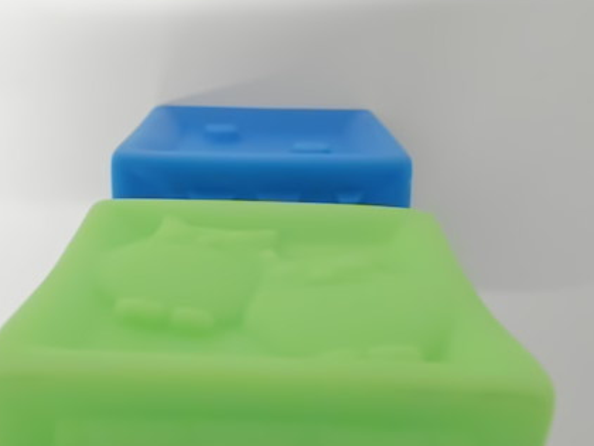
### Taking depth into account, what's the distance between the smaller cube at (262, 157) and the larger cube at (259, 390) (cm)?
approx. 6.4 centimetres

### between the smaller cube at (262, 157) and the spot at pixel (142, 272) which is further from camera
the smaller cube at (262, 157)

### Check whether the distance from the camera to the larger cube at (259, 390) is below 4 centimetres. Yes or no?
no

### camera to the spot at pixel (23, 77) distance pls
Report lengths in cm.
approx. 17.1 centimetres

